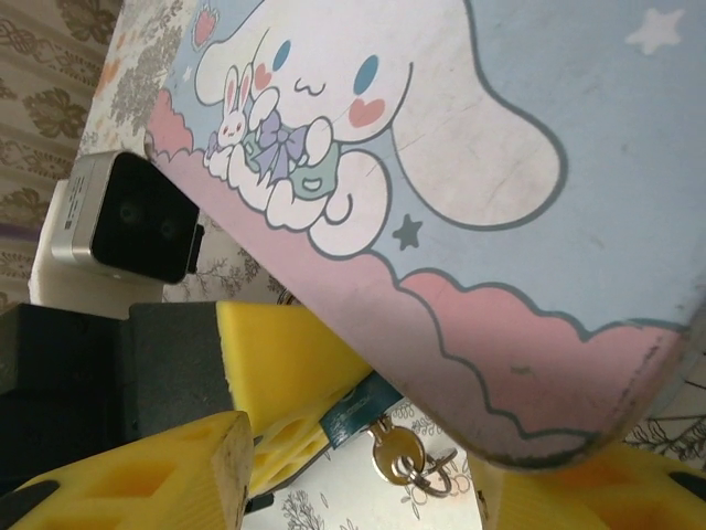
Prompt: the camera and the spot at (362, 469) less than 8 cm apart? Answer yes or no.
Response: No

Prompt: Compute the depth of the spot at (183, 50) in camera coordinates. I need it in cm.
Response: 15.0 cm

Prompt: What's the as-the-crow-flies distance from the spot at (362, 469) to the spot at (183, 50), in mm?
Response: 163 mm

